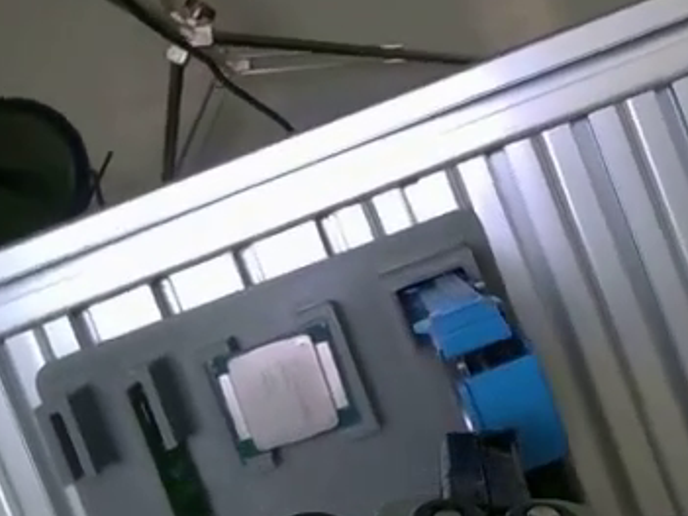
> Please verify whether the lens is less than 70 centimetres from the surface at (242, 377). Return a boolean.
True
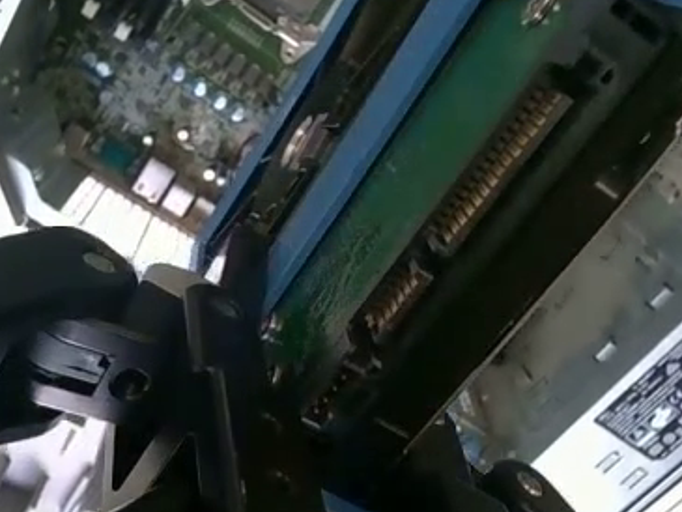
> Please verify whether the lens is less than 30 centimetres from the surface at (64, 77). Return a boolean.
False
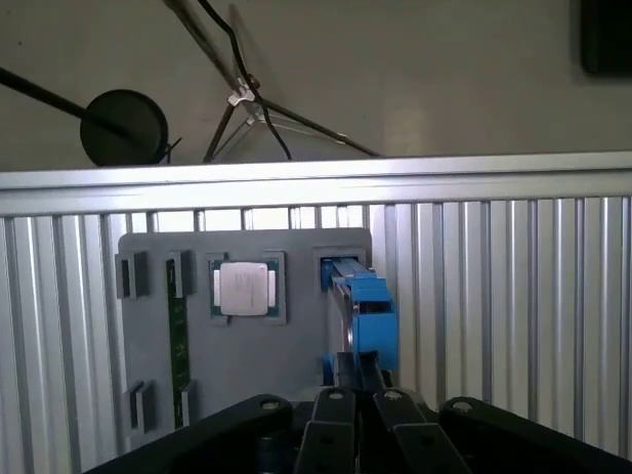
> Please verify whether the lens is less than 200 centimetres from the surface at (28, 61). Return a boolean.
True
